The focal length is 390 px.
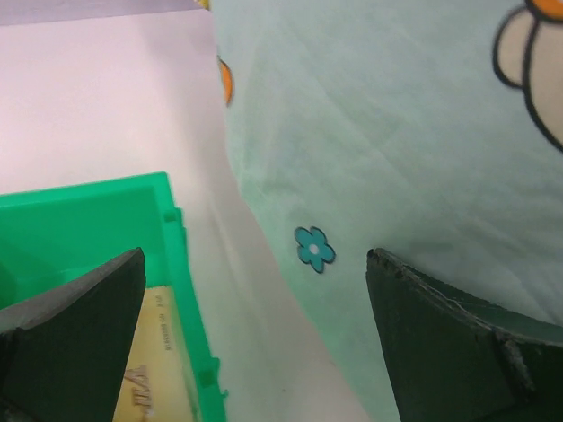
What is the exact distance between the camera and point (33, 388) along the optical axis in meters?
0.073

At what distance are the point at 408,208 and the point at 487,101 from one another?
38 mm

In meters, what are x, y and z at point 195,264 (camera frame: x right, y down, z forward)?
(-0.065, 0.040, 0.287)

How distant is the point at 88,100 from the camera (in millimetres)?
381

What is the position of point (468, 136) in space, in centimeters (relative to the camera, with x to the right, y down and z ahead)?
(4.4, -1.8, 9.4)

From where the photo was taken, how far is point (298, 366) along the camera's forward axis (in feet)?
0.828

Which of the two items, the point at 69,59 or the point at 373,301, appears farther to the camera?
the point at 69,59

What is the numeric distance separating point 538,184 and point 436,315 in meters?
0.036

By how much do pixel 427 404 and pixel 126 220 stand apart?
200mm

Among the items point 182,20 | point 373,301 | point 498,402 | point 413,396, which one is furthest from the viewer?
point 182,20

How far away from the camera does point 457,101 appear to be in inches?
3.68

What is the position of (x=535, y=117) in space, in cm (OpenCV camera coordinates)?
(5.1, -1.9, 8.0)

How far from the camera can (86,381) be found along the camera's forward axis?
0.096 m

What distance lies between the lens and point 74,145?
0.341 m

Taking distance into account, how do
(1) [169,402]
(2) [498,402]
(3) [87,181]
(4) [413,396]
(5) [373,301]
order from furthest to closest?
(3) [87,181] → (1) [169,402] → (5) [373,301] → (4) [413,396] → (2) [498,402]

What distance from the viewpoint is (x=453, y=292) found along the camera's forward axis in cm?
10.2

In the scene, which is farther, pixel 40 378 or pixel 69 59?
pixel 69 59

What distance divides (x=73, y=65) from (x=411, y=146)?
1.402 feet

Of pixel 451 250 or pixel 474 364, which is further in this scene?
pixel 451 250

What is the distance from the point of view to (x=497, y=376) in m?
0.070

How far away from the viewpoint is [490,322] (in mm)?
81

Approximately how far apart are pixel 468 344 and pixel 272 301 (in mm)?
206

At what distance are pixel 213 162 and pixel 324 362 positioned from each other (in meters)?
0.195
